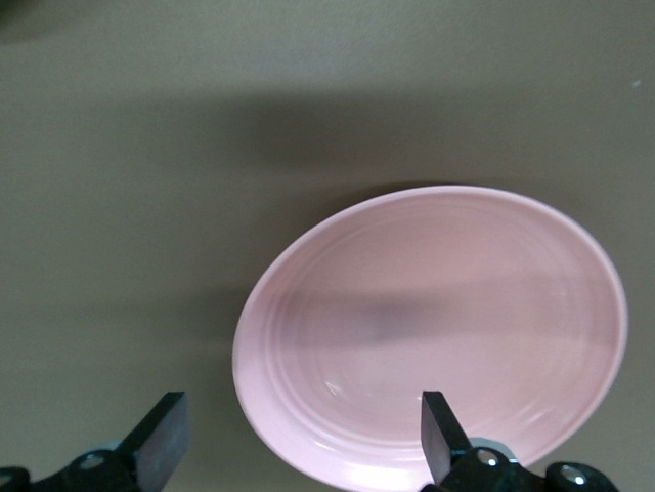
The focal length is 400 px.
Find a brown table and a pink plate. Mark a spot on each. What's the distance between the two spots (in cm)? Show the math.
Brown table: pixel (123, 205), depth ≈ 18.7 cm
Pink plate: pixel (430, 327), depth ≈ 21.5 cm
Difference across the image ≈ 16.5 cm
Depth difference = 21.5 - 18.7 = 2.8 cm
Straight-line distance = sqrt(difference across the image^2 + depth difference^2) = sqrt(16.5^2 + 2.8^2) = 16.7 cm
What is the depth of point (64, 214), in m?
0.188
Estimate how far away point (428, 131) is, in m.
0.176
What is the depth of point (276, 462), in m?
0.263
